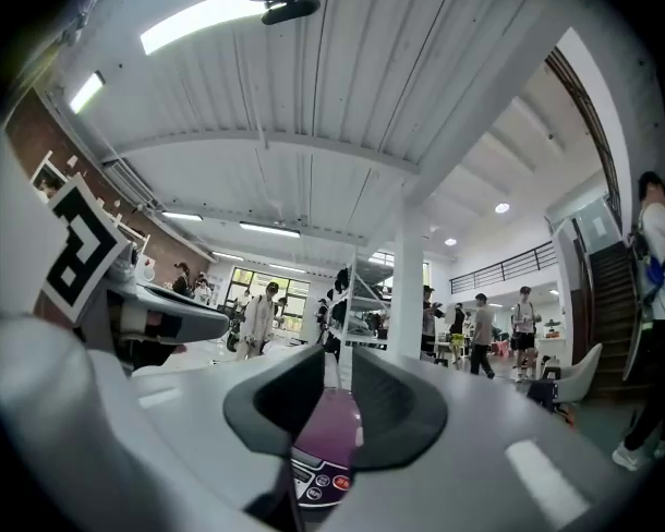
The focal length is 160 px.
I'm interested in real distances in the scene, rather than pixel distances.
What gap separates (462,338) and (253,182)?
3864 millimetres

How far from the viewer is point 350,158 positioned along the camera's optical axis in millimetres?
1476

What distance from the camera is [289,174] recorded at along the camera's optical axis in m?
2.073

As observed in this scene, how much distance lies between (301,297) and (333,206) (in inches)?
110.79

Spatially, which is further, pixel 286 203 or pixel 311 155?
pixel 286 203

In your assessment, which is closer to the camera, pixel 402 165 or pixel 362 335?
pixel 402 165

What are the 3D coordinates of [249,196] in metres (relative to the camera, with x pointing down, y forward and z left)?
(-1.220, 2.629, 1.488)

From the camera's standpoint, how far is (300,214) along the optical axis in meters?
2.943

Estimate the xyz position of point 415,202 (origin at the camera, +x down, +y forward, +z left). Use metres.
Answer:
(-0.768, 1.746, -0.991)

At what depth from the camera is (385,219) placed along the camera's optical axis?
243.8 cm

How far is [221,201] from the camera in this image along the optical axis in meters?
2.821

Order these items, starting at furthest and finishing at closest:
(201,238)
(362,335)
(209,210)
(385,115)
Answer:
1. (201,238)
2. (209,210)
3. (362,335)
4. (385,115)

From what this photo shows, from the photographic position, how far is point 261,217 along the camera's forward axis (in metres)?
3.199

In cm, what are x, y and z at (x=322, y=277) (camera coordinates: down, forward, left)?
(33.2, 474.0, 30.2)

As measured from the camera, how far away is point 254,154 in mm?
1777

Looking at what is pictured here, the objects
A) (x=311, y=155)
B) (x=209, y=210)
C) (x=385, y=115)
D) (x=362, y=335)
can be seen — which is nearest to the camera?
(x=385, y=115)

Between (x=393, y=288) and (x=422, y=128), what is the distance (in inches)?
64.49

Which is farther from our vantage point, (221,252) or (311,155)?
(221,252)

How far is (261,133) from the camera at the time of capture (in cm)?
126.3

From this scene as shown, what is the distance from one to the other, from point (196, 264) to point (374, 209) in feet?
17.741

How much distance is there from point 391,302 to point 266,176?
7.759ft

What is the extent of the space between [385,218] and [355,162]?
113.9 centimetres

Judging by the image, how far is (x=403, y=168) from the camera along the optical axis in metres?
1.469
